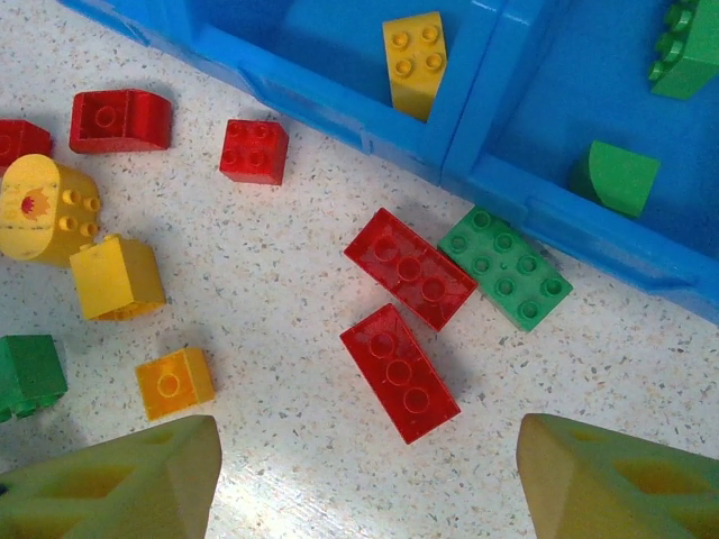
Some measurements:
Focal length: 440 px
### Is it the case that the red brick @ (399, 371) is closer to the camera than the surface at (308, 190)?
Yes

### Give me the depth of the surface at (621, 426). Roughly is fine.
About 9 inches.

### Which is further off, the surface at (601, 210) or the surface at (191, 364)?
The surface at (191, 364) is deeper.

